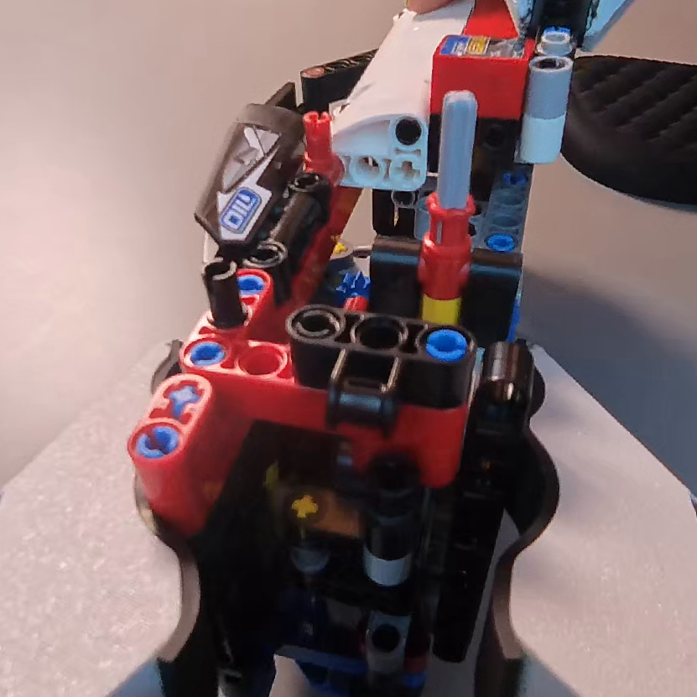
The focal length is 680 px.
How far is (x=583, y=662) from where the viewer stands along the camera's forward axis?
6.7cm

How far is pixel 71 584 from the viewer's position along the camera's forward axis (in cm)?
7.6

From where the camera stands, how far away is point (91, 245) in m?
0.267

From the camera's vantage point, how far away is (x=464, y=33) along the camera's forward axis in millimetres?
140

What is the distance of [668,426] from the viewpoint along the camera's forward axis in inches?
9.42

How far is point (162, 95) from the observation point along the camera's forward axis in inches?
14.02

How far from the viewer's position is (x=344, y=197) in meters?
0.139
